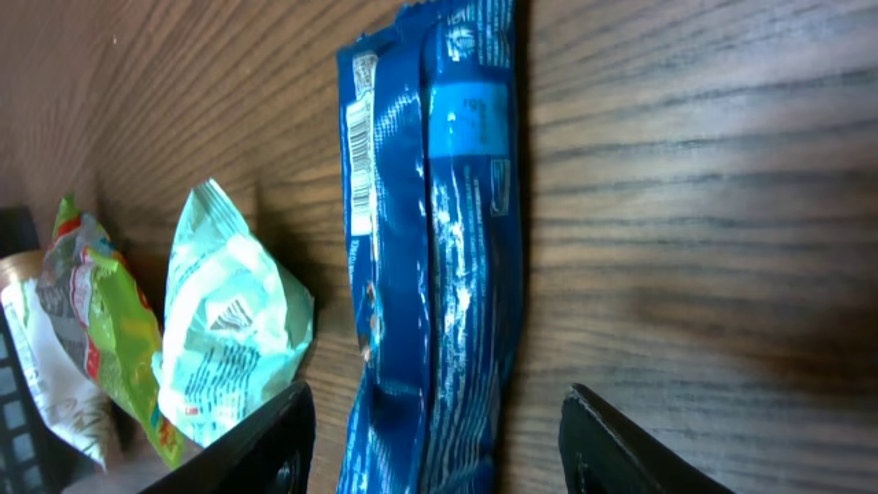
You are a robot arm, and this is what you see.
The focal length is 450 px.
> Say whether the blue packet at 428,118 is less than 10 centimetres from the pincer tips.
yep
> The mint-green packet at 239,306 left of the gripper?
yep
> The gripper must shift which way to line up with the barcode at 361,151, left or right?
Should be left.
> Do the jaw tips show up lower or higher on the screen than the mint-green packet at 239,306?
The jaw tips are lower in the image.
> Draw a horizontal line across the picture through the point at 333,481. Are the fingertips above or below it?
The fingertips appear above the point at 333,481 in the picture.
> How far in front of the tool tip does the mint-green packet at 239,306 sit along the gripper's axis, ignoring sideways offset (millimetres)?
72 millimetres or so.
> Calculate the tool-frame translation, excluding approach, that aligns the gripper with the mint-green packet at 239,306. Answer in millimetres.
The gripper should go 75 millimetres left and 21 millimetres down.
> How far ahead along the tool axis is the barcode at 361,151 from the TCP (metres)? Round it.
0.05 metres.
